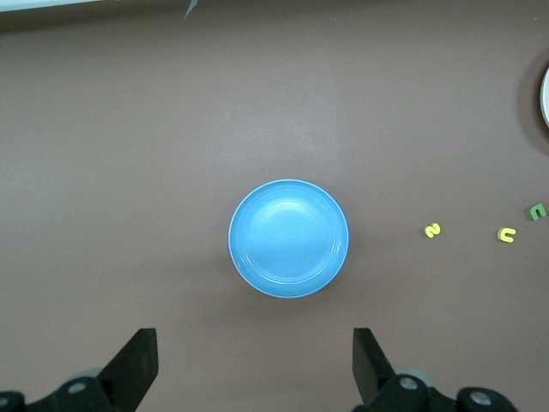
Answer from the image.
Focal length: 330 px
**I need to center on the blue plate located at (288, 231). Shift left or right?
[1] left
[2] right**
2

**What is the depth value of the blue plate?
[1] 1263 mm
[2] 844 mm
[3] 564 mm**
3

